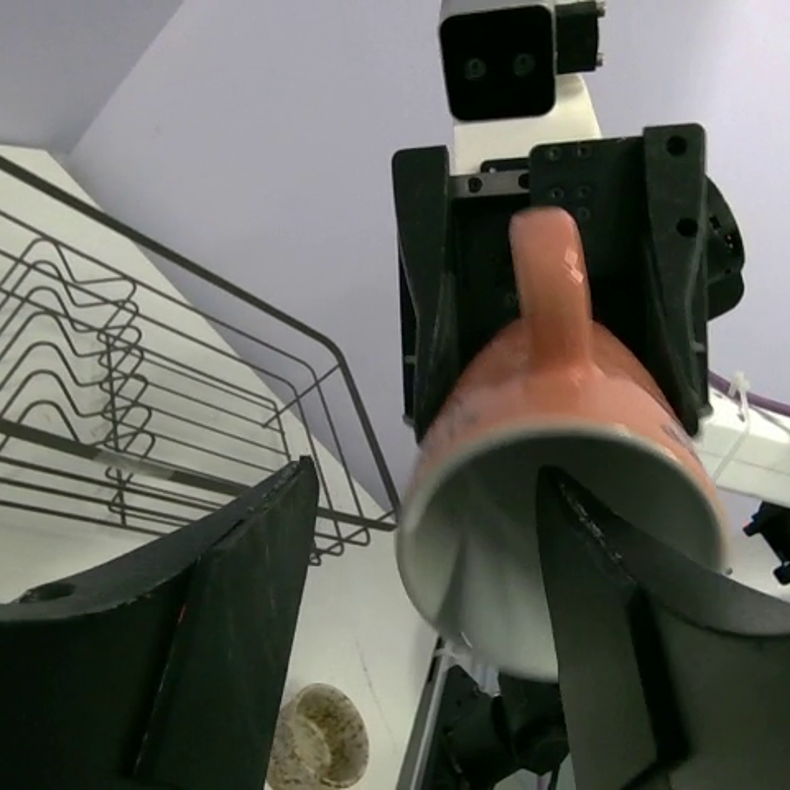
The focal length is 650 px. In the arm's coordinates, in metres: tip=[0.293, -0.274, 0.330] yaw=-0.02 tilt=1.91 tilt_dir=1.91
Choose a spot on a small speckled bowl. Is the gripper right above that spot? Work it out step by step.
Small speckled bowl: pixel (318, 739)
Where the gripper would land: (424, 475)
Gap right in the picture: about 0.179 m (as if seen from straight overhead; perspective puts the point's pixel left of the landing spot)
Gap up in the picture: about 0.212 m (as if seen from straight overhead; perspective puts the point's pixel below the landing spot)
Picture right, in the arm's axes = (cos(yaw), sin(yaw)) = (cos(-0.02), sin(-0.02)) = (1.000, -0.020)
Picture up, in the arm's axes = (-sin(yaw), cos(yaw)) = (0.020, 1.000)
Move = gap right * picture right + gap up * picture up = 0.179 * (1.000, -0.020) + 0.212 * (0.020, 1.000) = (0.183, 0.208) m
New position = tip + move = (0.293, -0.274) + (0.183, 0.208) = (0.476, -0.066) m
Length of the move = sqrt(0.183^2 + 0.208^2) = 0.277 m
Lined up (within 0.02 m)? 0.277 >= 0.02, so no
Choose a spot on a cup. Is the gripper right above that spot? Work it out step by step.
Cup: pixel (553, 395)
Where the gripper would land: (424, 475)
Gap right in the picture: about -0.002 m
Gap up in the picture: about -0.018 m (as if seen from straight overhead; perspective puts the point's pixel above the landing spot)
Picture right, in the arm's axes = (cos(yaw), sin(yaw)) = (cos(-0.02), sin(-0.02)) = (1.000, -0.020)
Picture up, in the arm's axes = (-sin(yaw), cos(yaw)) = (0.020, 1.000)
Move = gap right * picture right + gap up * picture up = -0.002 * (1.000, -0.020) + (-0.018) * (0.020, 1.000) = (-0.002, -0.018) m
New position = tip + move = (0.293, -0.274) + (-0.002, -0.018) = (0.291, -0.292) m
Length of the move = sqrt((-0.002)^2 + (-0.018)^2) = 0.018 m
Lined up (within 0.02 m)? 0.018 < 0.02, so yes
